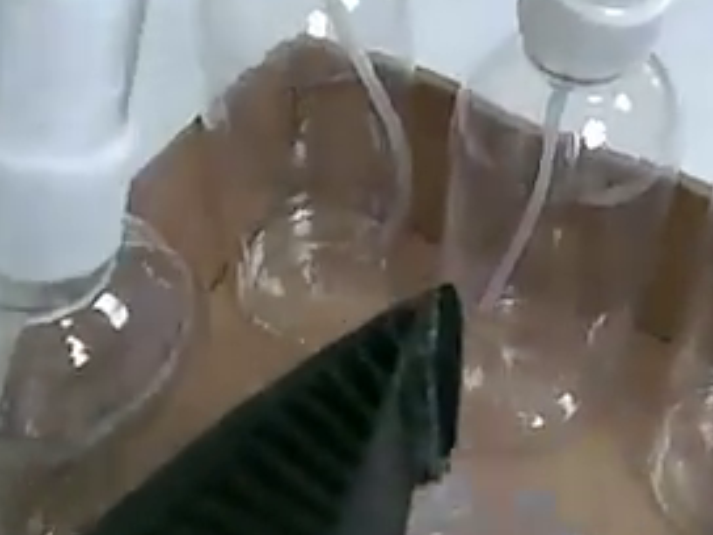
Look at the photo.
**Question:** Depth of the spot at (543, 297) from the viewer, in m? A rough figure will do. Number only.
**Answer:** 0.23

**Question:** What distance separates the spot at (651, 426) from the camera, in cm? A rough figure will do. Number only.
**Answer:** 26

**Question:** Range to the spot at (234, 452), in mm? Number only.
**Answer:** 114

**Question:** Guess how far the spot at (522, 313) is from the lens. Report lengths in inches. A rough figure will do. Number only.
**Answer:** 9

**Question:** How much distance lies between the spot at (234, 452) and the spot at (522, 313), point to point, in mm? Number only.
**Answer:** 134

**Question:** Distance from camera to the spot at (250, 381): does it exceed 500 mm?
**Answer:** No.

